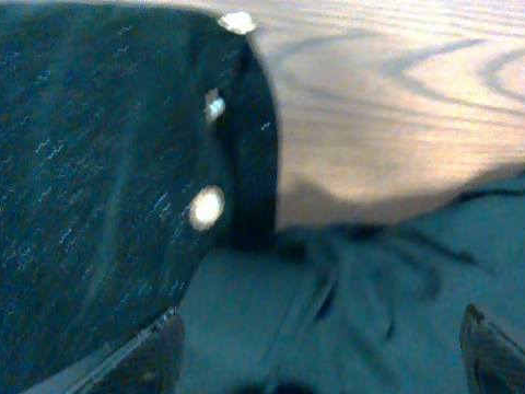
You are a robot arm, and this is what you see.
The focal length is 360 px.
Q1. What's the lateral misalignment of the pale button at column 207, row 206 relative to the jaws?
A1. Left 6.8 cm.

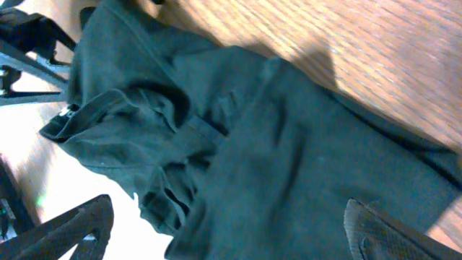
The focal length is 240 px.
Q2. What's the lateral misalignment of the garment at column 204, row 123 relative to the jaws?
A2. Left 2.3 cm.

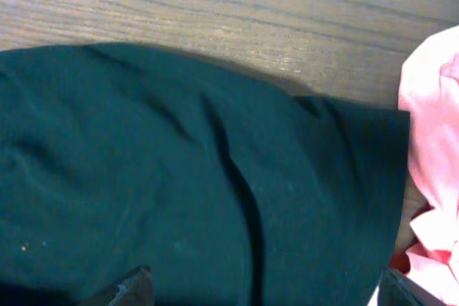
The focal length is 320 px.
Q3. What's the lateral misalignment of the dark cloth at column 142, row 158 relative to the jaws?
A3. Left 9.5 cm.

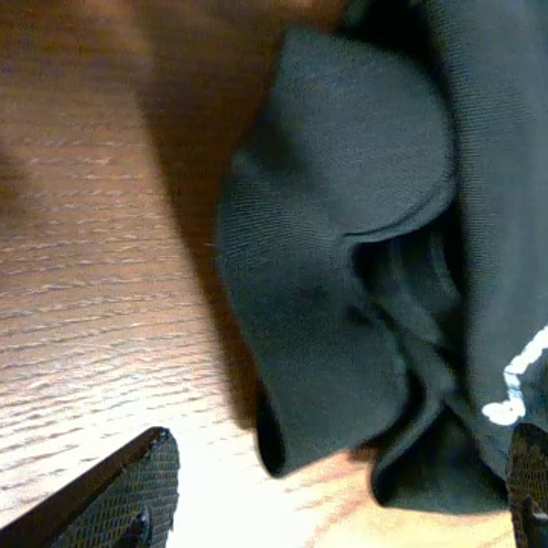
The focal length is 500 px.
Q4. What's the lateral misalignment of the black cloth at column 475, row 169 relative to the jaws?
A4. Right 4.1 cm.

